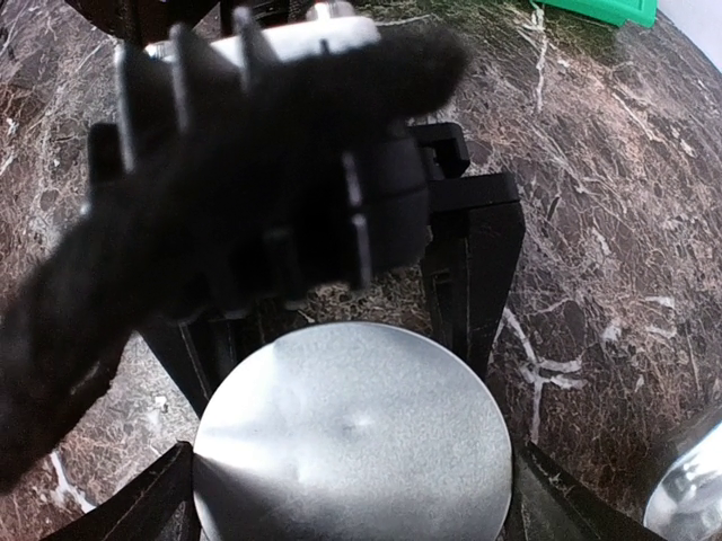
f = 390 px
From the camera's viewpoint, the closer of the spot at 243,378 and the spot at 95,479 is the spot at 243,378.
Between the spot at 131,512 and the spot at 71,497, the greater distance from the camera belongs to the spot at 71,497.
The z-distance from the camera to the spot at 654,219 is 17.5cm.
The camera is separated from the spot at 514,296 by 16.4cm.
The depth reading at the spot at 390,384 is 9.4cm.
